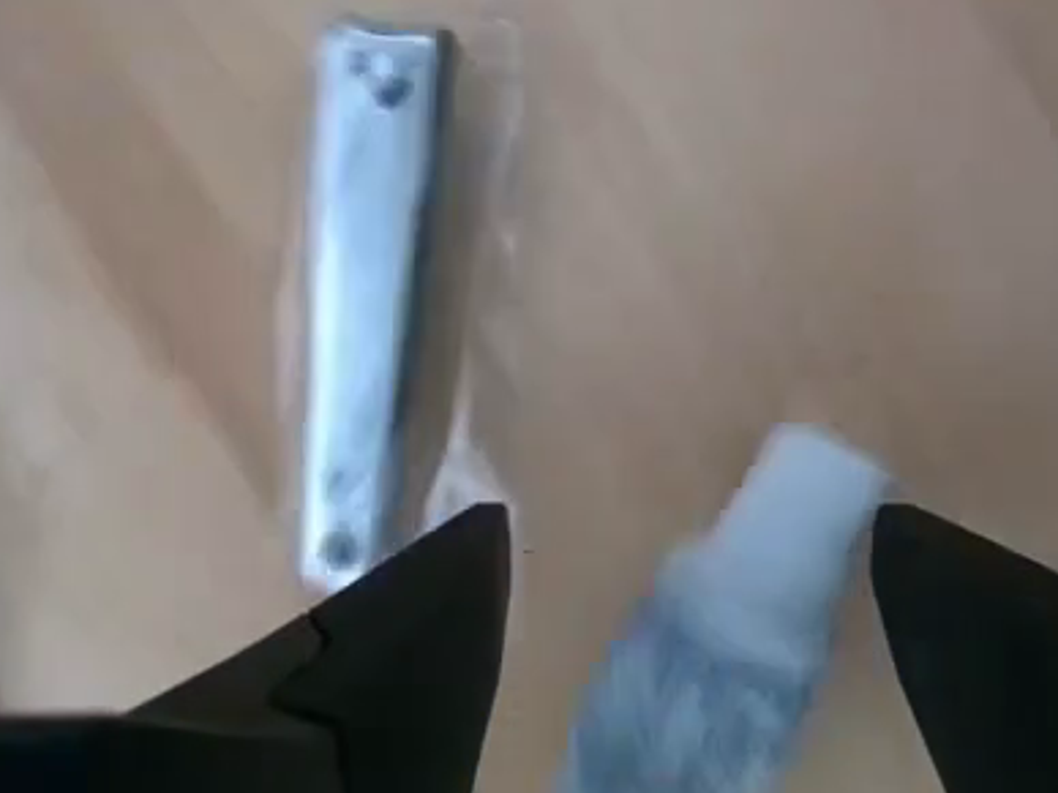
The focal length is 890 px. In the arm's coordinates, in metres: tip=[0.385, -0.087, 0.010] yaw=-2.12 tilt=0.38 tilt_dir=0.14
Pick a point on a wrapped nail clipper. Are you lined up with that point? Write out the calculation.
Wrapped nail clipper: at (366, 298)
Spot straight below the gripper: (713, 532)
Gap right in the image ≈ -0.047 m
Gap up in the image ≈ 0.032 m
Image right, in the arm's axes = (cos(yaw), sin(yaw)) = (cos(-2.12), sin(-2.12)) = (-0.522, -0.853)
Image up, in the arm's axes = (-sin(yaw), cos(yaw)) = (0.853, -0.522)
Move = gap right × image right + gap up × image up = -0.047 × (-0.522, -0.853) + 0.032 × (0.853, -0.522) = (0.052, 0.023) m
New position = tip + move = (0.385, -0.087) + (0.052, 0.023) = (0.437, -0.064) m
Length of the move = √(0.052² + 0.023²) = 0.057 m
Lined up (within 0.02 m)? 0.057 ≥ 0.02, so no
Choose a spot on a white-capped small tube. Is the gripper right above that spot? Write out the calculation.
White-capped small tube: at (729, 614)
Spot straight below the gripper: (713, 532)
Gap right in the image ≈ 0.003 m
Gap up in the image ≈ -0.010 m
Image right, in the arm's axes = (cos(yaw), sin(yaw)) = (cos(-2.12), sin(-2.12)) = (-0.522, -0.853)
Image up, in the arm's axes = (-sin(yaw), cos(yaw)) = (0.853, -0.522)
Move = gap right × image right + gap up × image up = 0.003 × (-0.522, -0.853) + (-0.010) × (0.853, -0.522) = (-0.010, 0.003) m
New position = tip + move = (0.385, -0.087) + (-0.010, 0.003) = (0.375, -0.084) m
Length of the move = √((-0.010)² + 0.003²) = 0.010 m
Lined up (within 0.02 m)? 0.010 < 0.02, so yes
